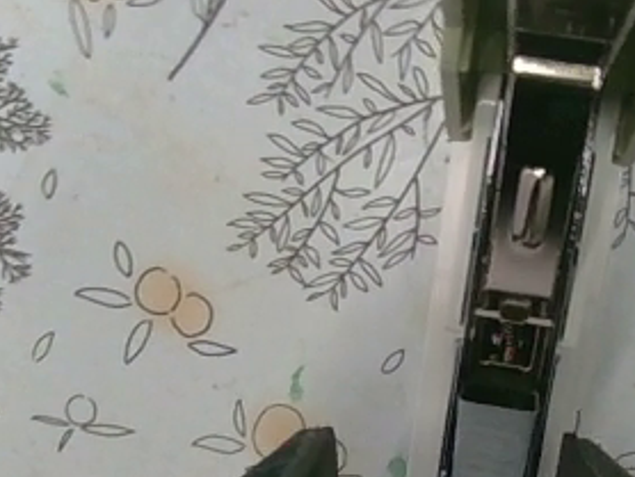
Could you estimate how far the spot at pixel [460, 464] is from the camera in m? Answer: 0.143
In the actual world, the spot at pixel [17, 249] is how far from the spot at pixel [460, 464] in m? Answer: 0.098
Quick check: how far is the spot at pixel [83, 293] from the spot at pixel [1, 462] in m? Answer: 0.044
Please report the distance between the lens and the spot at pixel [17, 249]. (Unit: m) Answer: 0.186
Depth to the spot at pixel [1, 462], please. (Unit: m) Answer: 0.196
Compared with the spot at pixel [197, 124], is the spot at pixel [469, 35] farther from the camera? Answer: No
